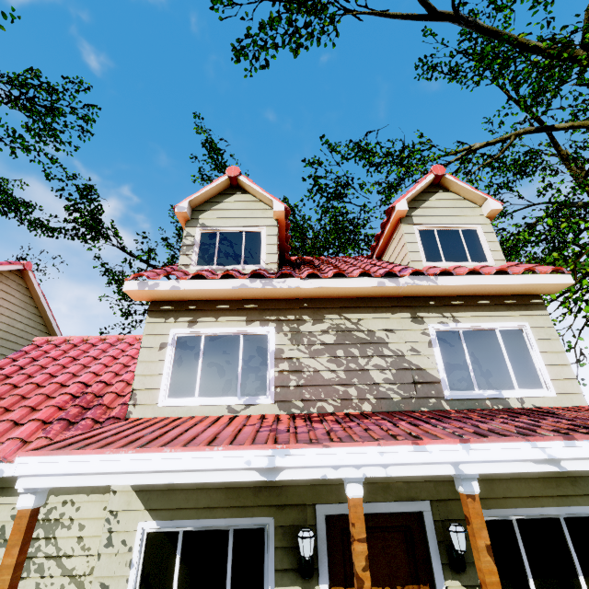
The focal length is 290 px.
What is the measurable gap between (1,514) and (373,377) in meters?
6.91

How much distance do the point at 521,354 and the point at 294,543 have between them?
5.15 metres

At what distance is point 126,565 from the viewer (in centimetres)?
415

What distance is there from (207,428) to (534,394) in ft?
18.3

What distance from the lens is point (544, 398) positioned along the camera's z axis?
5.22 m

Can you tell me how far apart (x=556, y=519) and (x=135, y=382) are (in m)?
7.11

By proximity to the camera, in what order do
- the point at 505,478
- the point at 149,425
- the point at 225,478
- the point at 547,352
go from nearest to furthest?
the point at 225,478
the point at 149,425
the point at 505,478
the point at 547,352

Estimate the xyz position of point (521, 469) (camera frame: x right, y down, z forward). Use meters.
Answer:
(2.33, 1.80, 3.02)

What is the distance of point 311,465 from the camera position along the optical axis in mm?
2959

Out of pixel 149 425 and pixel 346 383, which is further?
pixel 346 383

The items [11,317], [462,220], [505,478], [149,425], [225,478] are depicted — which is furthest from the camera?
[11,317]

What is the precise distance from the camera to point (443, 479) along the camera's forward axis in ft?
15.3

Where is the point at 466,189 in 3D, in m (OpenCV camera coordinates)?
(4.11, -2.52, 7.05)

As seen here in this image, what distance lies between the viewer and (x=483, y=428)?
359cm

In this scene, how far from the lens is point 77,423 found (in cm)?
586

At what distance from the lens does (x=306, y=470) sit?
2.99 metres

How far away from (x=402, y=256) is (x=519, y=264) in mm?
2575

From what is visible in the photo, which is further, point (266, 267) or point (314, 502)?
point (266, 267)

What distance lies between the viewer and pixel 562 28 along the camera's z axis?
296 inches

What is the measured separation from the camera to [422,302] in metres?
6.00

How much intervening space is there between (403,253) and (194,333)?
4847mm

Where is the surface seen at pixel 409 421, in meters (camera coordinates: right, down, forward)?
(1.59, 1.76, 4.06)

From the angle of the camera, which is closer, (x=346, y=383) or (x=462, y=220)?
(x=346, y=383)
